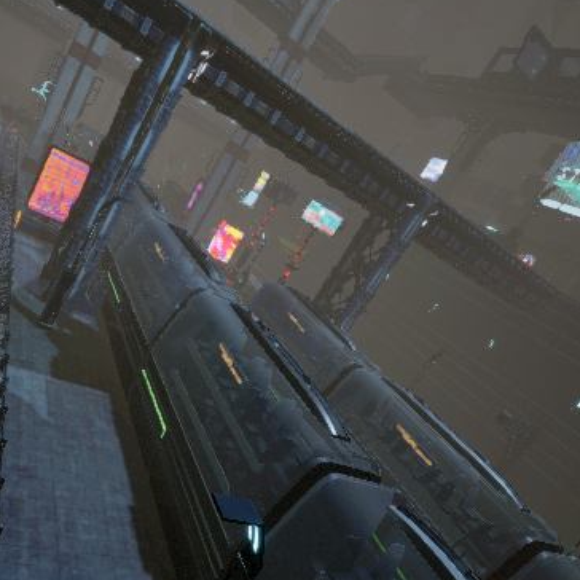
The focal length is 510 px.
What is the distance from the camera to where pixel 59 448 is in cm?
1264

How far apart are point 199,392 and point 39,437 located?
17.2 ft

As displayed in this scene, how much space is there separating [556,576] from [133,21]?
20.7 m

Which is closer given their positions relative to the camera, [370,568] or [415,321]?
[370,568]

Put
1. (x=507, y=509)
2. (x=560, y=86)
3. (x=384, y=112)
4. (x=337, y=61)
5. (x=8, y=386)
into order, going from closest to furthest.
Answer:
(x=8, y=386) → (x=507, y=509) → (x=560, y=86) → (x=337, y=61) → (x=384, y=112)

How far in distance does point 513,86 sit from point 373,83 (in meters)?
42.8

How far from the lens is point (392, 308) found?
4291 cm

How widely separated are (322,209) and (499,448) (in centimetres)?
1821

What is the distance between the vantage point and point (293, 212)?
5974cm

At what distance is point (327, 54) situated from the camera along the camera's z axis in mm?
47205

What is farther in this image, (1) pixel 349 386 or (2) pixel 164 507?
(1) pixel 349 386

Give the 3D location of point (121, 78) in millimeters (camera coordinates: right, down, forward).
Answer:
(-21016, -25723, 63280)

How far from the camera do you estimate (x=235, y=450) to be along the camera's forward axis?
14.4m

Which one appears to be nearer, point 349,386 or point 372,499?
point 372,499

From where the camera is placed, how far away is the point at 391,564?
369 inches

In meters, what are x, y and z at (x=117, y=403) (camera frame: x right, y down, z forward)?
(-5.85, 3.85, 16.27)

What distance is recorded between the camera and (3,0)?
180ft

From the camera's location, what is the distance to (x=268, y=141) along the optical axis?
22669 mm

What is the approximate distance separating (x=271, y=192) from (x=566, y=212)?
2595 cm

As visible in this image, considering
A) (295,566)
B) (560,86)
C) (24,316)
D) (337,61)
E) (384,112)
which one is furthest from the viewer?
(384,112)

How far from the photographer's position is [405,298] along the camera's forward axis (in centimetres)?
4253

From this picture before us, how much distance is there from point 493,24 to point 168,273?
6734 cm

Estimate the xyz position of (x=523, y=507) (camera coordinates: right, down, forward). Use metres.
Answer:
(6.08, 5.82, 13.90)
